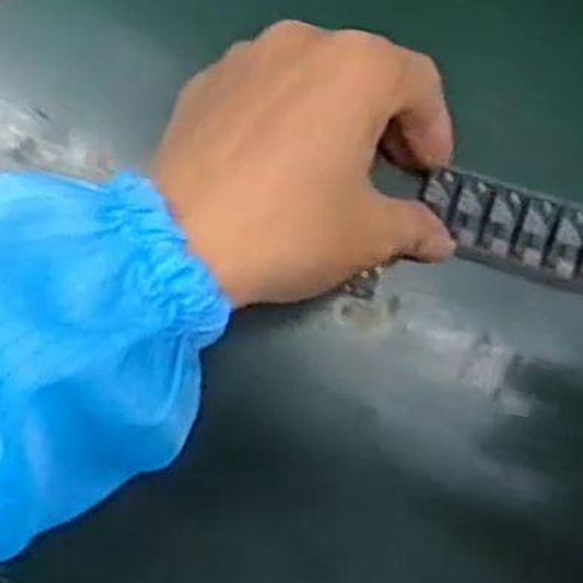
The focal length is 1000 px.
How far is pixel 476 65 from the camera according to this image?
1.341ft

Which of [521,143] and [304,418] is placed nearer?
[304,418]

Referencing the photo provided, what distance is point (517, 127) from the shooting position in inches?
15.78

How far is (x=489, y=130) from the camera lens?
40.7 centimetres

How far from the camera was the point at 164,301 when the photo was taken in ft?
0.862

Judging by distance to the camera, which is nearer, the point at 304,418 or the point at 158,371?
the point at 158,371

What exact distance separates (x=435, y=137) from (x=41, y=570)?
20.2 cm

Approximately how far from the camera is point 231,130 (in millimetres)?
282

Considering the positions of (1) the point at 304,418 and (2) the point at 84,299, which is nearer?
(2) the point at 84,299

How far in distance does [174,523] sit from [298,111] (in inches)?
6.19

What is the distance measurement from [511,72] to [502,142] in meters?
0.028

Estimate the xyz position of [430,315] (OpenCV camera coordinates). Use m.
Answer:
(0.049, 0.008, 0.355)

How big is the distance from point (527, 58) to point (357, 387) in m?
0.152

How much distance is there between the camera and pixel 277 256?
0.279 meters

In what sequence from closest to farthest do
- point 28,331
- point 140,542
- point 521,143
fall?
point 28,331, point 140,542, point 521,143

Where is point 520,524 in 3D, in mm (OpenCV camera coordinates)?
(84, 86, 374)

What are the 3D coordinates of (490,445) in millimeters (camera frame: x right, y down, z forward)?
(73, 56, 371)

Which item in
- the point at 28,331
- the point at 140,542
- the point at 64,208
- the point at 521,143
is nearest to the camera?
the point at 28,331

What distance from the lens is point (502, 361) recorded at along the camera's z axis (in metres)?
0.356

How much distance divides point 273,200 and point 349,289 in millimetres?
90

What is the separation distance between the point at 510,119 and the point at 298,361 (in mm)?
135

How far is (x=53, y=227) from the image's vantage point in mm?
260

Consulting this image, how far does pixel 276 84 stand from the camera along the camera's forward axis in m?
0.285
